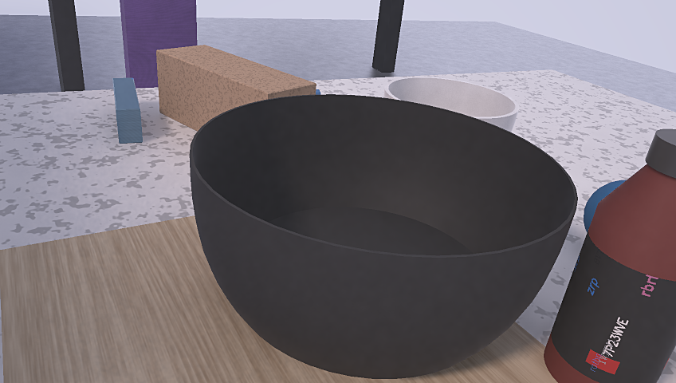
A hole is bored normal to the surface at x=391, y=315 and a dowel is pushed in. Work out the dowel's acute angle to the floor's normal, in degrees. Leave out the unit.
84

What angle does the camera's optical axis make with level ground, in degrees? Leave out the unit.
27

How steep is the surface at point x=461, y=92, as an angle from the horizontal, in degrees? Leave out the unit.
87

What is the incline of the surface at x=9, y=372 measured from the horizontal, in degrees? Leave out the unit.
0

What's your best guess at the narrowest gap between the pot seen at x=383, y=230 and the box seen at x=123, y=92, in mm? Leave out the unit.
172

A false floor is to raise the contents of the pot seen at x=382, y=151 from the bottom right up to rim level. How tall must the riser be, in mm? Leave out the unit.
84

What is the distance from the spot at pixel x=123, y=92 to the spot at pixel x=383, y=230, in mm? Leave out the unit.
303

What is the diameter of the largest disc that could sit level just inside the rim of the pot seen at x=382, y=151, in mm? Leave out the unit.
209

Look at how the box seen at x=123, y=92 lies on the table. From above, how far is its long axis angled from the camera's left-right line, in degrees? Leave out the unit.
68

